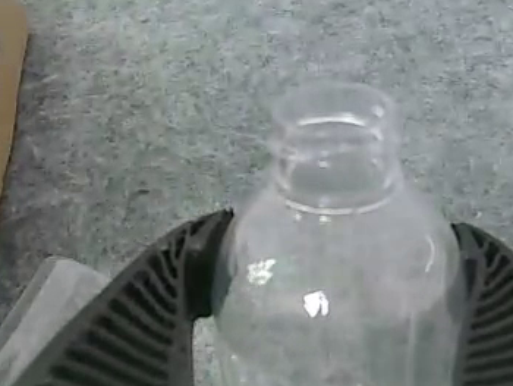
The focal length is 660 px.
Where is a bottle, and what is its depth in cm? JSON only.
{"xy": [340, 288], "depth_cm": 11.3}
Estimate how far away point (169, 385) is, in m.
0.091
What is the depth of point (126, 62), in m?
0.334
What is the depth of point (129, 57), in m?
0.336
